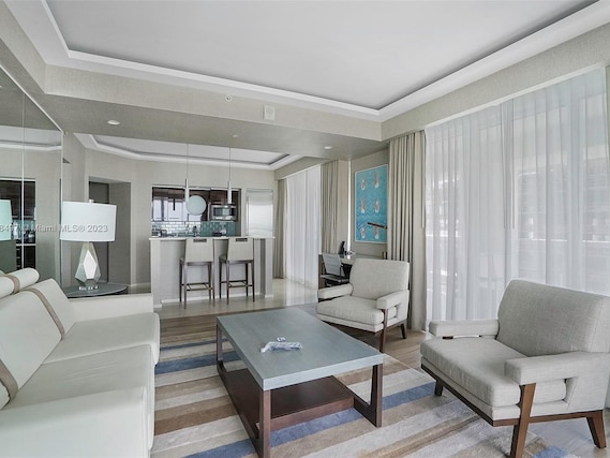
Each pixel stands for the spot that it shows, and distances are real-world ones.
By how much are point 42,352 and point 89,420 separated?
1022mm

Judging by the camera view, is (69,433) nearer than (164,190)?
Yes

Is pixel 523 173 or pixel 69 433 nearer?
pixel 69 433

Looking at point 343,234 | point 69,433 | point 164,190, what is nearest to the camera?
point 69,433

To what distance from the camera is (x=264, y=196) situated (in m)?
8.15

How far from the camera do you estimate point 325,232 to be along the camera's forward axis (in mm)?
6117

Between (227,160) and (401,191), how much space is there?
4.48 meters

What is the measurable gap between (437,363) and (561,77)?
7.67 feet

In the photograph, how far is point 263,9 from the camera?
2.28 m

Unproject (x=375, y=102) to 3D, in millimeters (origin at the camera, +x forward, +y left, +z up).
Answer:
(3958, -858, 1525)

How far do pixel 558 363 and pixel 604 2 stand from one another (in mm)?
2245

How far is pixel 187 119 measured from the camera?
3537 mm

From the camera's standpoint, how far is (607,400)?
2.21 m

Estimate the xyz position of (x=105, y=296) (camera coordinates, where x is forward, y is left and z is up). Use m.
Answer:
(3.04, 1.81, -0.61)

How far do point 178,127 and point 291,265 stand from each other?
450 cm

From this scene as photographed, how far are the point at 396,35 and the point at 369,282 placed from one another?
245cm

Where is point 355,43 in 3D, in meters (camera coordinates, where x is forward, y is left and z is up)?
(2.69, -0.42, 1.52)

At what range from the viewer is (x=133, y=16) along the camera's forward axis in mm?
2392

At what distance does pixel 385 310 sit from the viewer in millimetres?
3147

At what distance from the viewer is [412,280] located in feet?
13.2

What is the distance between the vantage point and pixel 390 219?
4394mm

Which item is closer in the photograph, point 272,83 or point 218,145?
point 272,83

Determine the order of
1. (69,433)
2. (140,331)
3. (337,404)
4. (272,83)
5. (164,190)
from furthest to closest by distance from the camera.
(164,190) → (272,83) → (140,331) → (337,404) → (69,433)
